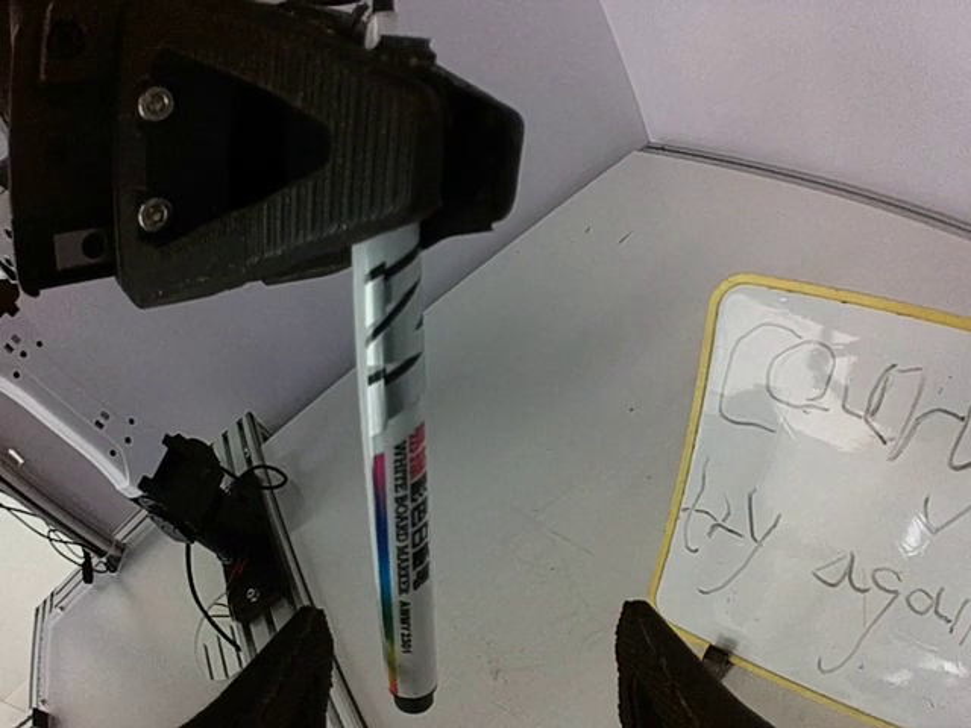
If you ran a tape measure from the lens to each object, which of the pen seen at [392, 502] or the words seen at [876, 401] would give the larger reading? The words
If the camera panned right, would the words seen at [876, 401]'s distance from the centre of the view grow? No
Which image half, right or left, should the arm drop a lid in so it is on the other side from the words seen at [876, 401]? Left
